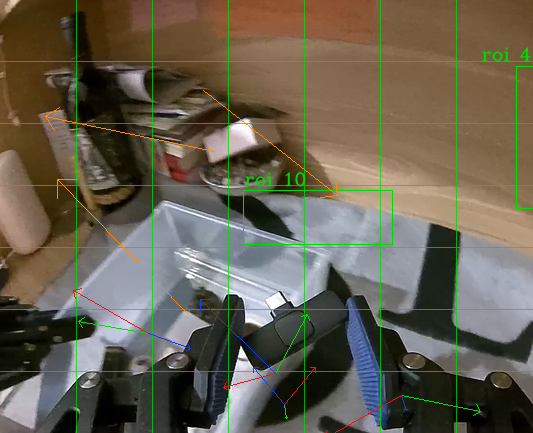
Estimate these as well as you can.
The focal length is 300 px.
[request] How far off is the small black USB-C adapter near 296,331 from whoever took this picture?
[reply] 11.2 centimetres.
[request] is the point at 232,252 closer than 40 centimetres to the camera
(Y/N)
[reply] Y.
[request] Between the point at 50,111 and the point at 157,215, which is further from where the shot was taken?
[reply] The point at 50,111.
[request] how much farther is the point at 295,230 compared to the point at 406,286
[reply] 7.1 centimetres.
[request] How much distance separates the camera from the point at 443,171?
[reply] 31.0 centimetres.
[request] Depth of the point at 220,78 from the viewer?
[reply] 38.9 centimetres.
